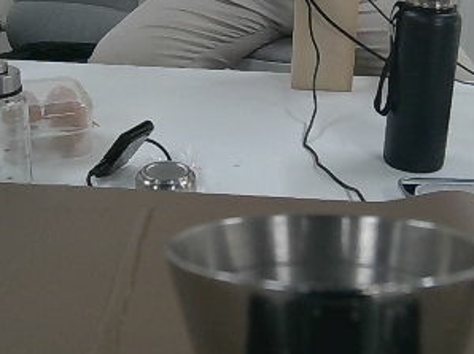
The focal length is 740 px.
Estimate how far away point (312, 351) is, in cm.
19.7
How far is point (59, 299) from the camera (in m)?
0.402
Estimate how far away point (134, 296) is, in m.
0.408
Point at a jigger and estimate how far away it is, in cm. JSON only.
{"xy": [328, 324], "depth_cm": 19.5}
